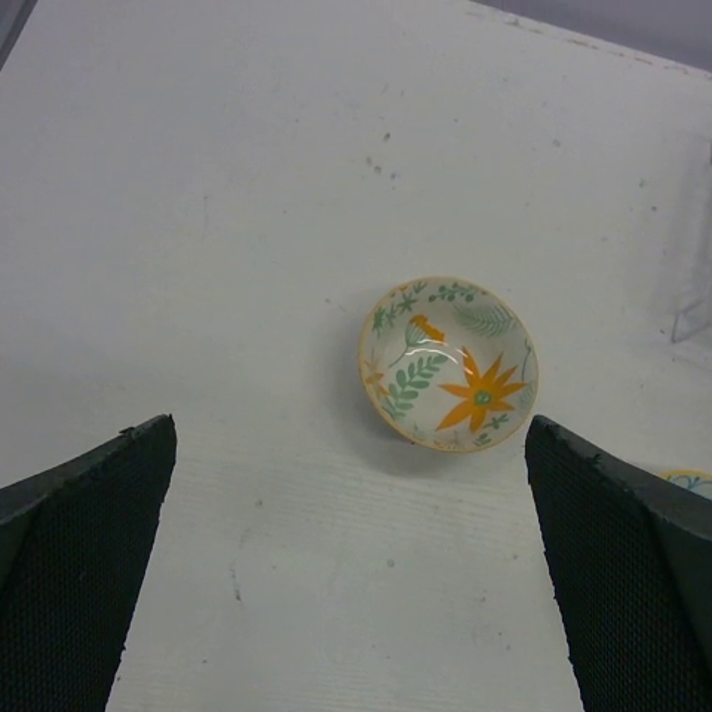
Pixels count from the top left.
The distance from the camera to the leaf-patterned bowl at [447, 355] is 426mm.
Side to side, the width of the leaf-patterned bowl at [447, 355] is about 117mm.
